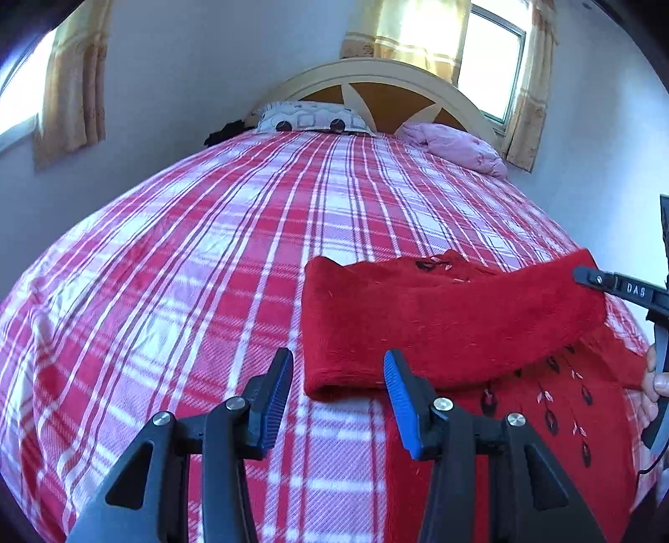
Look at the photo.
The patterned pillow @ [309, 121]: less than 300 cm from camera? Yes
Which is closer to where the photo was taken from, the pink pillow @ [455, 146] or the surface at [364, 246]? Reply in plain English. Of the surface at [364, 246] and the pink pillow @ [455, 146], the one nearer the lens is the surface at [364, 246].
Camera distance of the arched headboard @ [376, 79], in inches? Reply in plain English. The range from the camera to the arched headboard @ [376, 79] is 47.8 in.
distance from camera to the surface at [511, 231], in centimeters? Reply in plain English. The distance between the lens and the surface at [511, 231] is 52.5 cm.
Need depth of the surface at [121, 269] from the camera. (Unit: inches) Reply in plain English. The z-distance from the camera to the surface at [121, 269] is 9.3 in.
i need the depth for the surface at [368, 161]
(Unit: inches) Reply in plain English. Seen from the camera, the surface at [368, 161] lies at a depth of 29.3 in.
